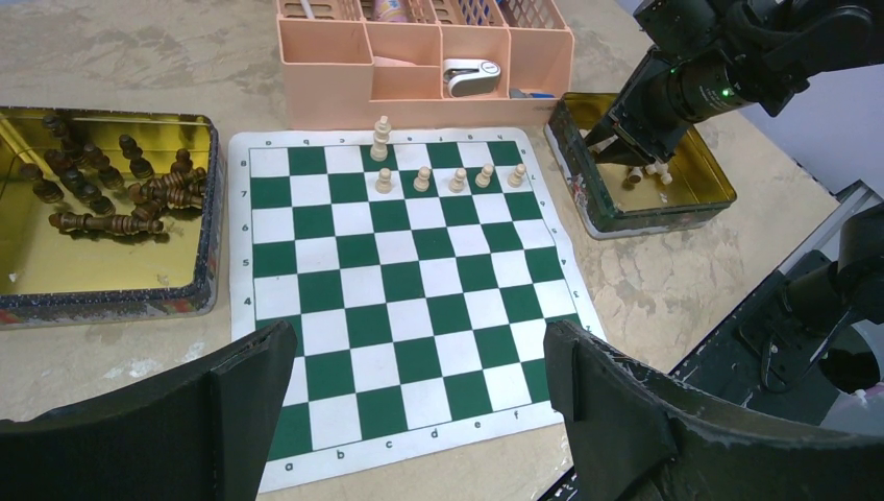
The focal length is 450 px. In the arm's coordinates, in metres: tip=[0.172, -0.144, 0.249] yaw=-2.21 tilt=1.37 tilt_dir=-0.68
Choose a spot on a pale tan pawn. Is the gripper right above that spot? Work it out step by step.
Pale tan pawn: pixel (421, 182)
Where the gripper would land: (374, 439)
Offset right in the image ≈ 0.027 m
Offset up in the image ≈ 0.250 m
Image right, in the arm's axes = (cos(yaw), sin(yaw)) = (cos(-2.21), sin(-2.21)) = (-0.597, -0.803)
Image up, in the arm's axes = (-sin(yaw), cos(yaw)) = (0.803, -0.597)
Move = offset right · image right + offset up · image up = 0.027 · (-0.597, -0.803) + 0.250 · (0.803, -0.597) = (0.185, -0.171) m
New position = tip + move = (0.172, -0.144) + (0.185, -0.171) = (0.357, -0.315) m
Distance to move = √(0.185² + (-0.171)²) = 0.252 m
Lined up (within 0.02 m)? 0.252 ≥ 0.02, so no
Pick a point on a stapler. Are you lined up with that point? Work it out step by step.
Stapler: pixel (470, 75)
Where the gripper would land: (374, 439)
Offset right in the image ≈ 0.071 m
Offset up in the image ≈ 0.369 m
Image right, in the arm's axes = (cos(yaw), sin(yaw)) = (cos(-2.21), sin(-2.21)) = (-0.597, -0.803)
Image up, in the arm's axes = (-sin(yaw), cos(yaw)) = (0.803, -0.597)
Move = offset right · image right + offset up · image up = 0.071 · (-0.597, -0.803) + 0.369 · (0.803, -0.597) = (0.254, -0.277) m
New position = tip + move = (0.172, -0.144) + (0.254, -0.277) = (0.426, -0.421) m
Distance to move = √(0.254² + (-0.277)²) = 0.376 m
Lined up (within 0.02 m)? 0.376 ≥ 0.02, so no
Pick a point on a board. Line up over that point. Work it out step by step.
Board: pixel (418, 282)
Where the gripper would land: (374, 439)
Offset right in the image ≈ 0.030 m
Offset up in the image ≈ 0.138 m
Image right, in the arm's axes = (cos(yaw), sin(yaw)) = (cos(-2.21), sin(-2.21)) = (-0.597, -0.803)
Image up, in the arm's axes = (-sin(yaw), cos(yaw)) = (0.803, -0.597)
Move = offset right · image right + offset up · image up = 0.030 · (-0.597, -0.803) + 0.138 · (0.803, -0.597) = (0.093, -0.106) m
New position = tip + move = (0.172, -0.144) + (0.093, -0.106) = (0.265, -0.250) m
Distance to move = √(0.093² + (-0.106)²) = 0.141 m
Lined up before moving (within 0.02 m)? 0.141 ≥ 0.02, so no
